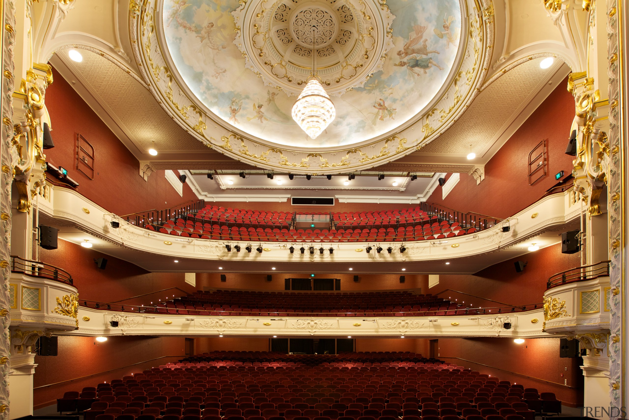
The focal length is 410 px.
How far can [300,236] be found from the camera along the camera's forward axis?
19.0 m

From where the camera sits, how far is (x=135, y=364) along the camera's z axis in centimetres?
1482

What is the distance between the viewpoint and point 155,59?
1229cm

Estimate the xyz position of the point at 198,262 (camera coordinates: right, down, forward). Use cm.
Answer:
(-467, 212, 1645)

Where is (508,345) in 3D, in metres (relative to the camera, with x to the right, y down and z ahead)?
(6.45, 4.49, 13.57)

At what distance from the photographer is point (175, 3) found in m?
12.4

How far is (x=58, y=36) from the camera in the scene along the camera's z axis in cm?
848

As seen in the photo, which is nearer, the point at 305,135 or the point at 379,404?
the point at 379,404

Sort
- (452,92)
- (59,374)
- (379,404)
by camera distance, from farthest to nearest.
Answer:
(452,92)
(59,374)
(379,404)

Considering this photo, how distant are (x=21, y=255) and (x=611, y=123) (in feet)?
31.7

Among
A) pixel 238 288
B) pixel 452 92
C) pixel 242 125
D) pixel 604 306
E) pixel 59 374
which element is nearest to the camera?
pixel 604 306

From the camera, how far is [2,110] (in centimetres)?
498

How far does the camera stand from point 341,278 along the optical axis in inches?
885

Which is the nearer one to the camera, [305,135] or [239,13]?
[239,13]

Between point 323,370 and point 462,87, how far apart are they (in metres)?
9.84

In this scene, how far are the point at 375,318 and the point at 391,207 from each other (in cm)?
1031

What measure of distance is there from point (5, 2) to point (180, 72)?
897cm

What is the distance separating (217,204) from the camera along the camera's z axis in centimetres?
2341

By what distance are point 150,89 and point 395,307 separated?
41.3 ft

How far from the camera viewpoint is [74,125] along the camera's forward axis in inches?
459

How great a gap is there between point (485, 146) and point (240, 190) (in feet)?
43.5

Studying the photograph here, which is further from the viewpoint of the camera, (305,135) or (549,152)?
(305,135)

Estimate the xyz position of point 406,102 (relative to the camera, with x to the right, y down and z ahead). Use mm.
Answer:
(3548, -4150, 15711)
